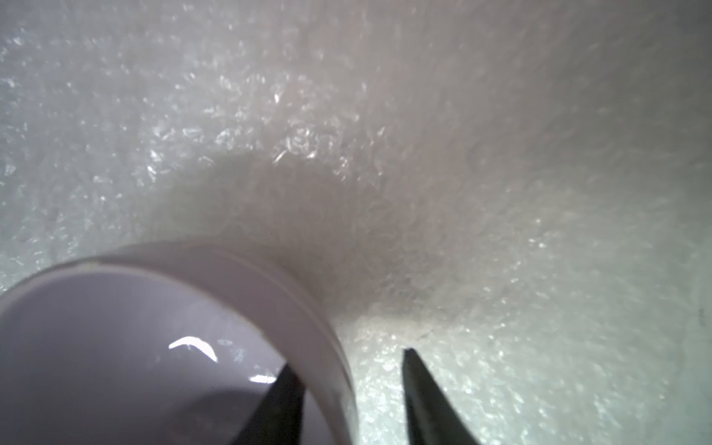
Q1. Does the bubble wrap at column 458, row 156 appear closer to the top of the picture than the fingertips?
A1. yes

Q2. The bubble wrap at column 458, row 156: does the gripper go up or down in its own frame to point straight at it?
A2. up

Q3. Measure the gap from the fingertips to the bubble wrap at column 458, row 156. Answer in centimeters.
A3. roughly 9.0 centimeters

